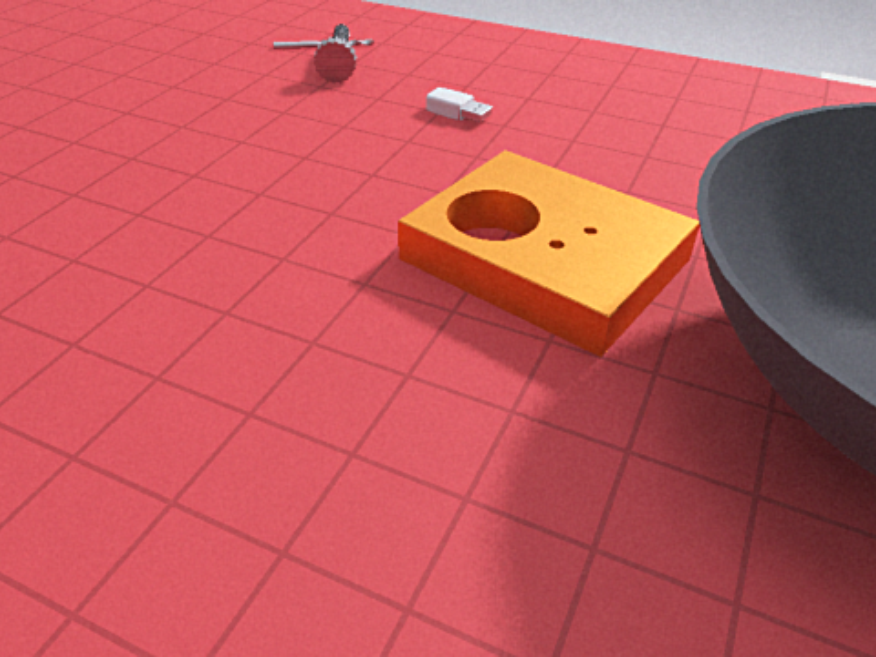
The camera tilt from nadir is 49°.
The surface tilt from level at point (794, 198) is 54°.
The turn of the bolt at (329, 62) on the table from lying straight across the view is 89°.
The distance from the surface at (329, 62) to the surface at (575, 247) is 8.6 inches.
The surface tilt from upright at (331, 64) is 0°.
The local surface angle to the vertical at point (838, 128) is 22°.
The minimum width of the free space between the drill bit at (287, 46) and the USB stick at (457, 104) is 3.6 inches.
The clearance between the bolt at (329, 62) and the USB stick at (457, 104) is 2.1 inches.
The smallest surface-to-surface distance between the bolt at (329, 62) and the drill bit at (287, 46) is 0.3 inches.
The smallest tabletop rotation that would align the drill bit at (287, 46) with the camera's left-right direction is 7°.
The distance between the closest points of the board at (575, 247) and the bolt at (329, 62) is 5.4 inches.
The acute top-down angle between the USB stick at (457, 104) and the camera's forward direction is 58°.
